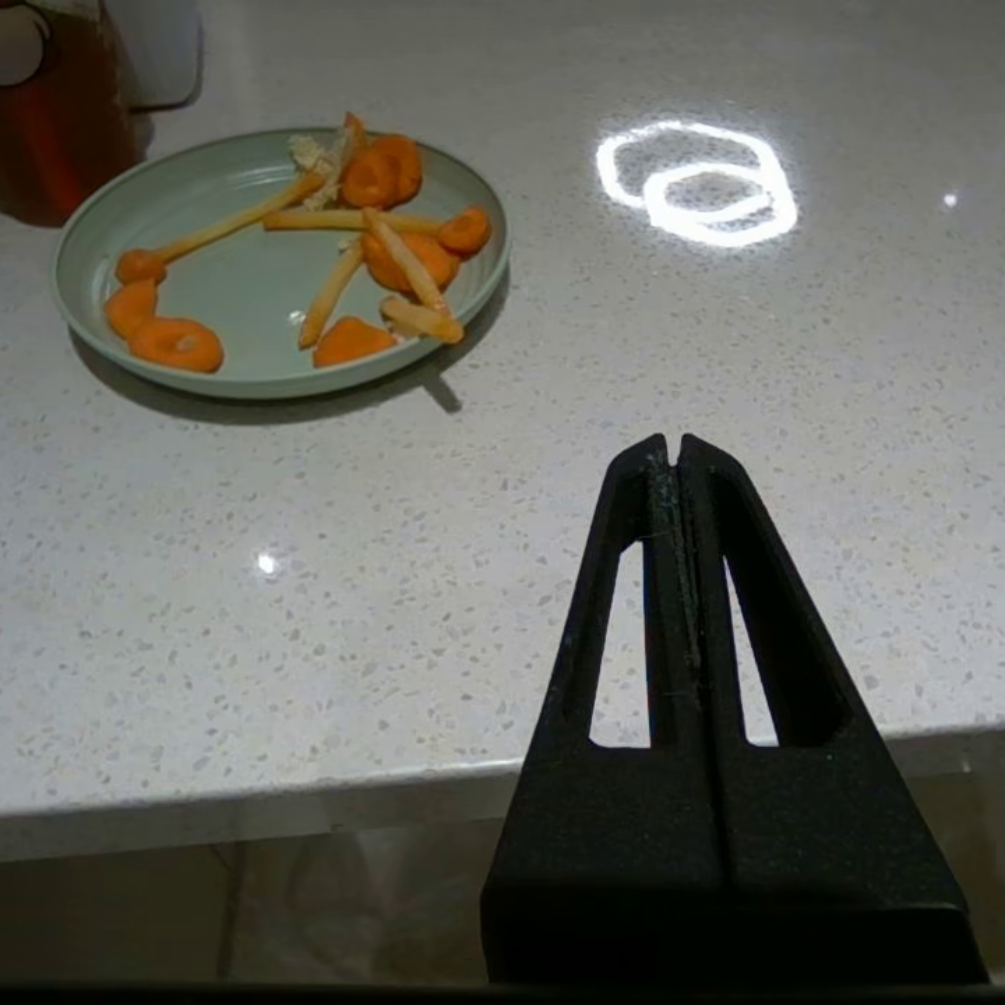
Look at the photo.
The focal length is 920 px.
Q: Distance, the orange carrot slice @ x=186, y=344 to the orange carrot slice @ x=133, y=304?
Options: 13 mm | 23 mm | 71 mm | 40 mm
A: 40 mm
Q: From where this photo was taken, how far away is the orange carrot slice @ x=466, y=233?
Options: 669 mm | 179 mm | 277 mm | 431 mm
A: 431 mm
